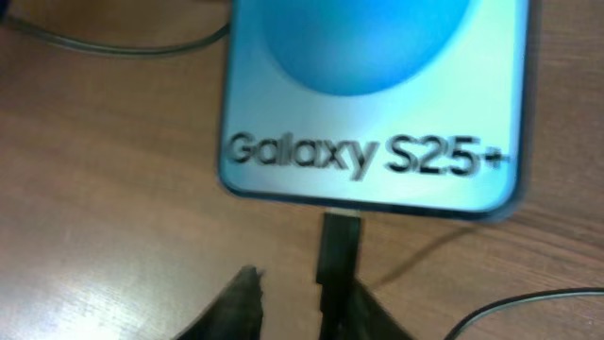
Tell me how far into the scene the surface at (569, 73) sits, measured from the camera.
Close to 27.4 centimetres.

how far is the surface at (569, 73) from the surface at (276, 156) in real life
Best guess: 32.6 centimetres.

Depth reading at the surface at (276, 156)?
Approximately 8.2 centimetres.

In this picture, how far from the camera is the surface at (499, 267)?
The depth is 23.8 centimetres.

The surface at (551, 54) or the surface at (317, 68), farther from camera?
The surface at (551, 54) sits farther back.

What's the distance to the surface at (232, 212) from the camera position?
About 31.1 centimetres from the camera.

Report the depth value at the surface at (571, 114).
Estimated at 26.2 centimetres.

